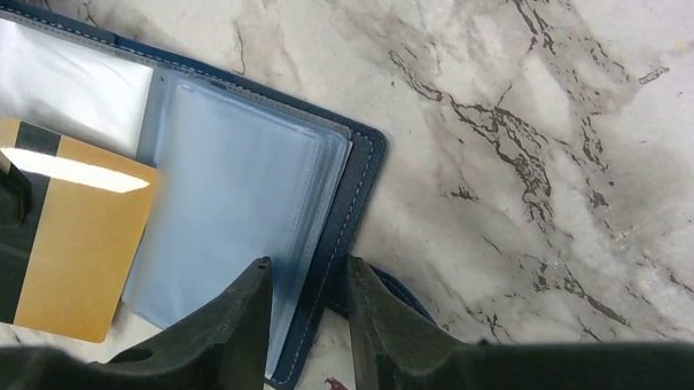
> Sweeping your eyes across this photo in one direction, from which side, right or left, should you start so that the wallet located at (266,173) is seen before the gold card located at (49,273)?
Right.
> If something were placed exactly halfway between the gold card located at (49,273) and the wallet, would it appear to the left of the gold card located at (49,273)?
No.
